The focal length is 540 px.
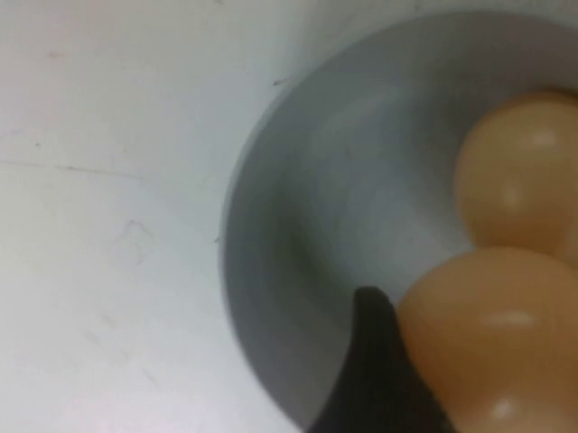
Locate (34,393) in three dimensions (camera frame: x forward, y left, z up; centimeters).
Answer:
(19.6, 8.8, -6.1)

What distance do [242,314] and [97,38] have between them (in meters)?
0.100

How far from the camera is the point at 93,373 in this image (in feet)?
0.637

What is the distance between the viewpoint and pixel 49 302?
0.190 m

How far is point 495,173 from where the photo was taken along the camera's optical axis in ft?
0.490

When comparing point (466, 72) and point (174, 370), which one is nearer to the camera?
point (466, 72)

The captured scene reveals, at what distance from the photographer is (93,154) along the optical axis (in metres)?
0.182

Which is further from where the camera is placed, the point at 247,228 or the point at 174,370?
the point at 174,370

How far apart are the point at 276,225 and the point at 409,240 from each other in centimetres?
4.5

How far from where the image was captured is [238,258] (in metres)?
0.158

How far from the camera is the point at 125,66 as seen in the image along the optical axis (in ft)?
0.580

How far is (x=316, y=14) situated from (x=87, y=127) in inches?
3.25

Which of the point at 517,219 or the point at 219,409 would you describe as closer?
the point at 517,219

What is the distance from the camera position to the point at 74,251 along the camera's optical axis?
0.614ft

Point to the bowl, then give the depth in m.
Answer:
(299,225), 0.179 m

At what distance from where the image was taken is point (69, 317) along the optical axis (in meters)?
0.191

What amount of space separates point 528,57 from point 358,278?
0.274ft

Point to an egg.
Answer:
(506, 342)

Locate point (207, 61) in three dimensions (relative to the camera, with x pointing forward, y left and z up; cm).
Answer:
(17.6, 2.4, 5.2)
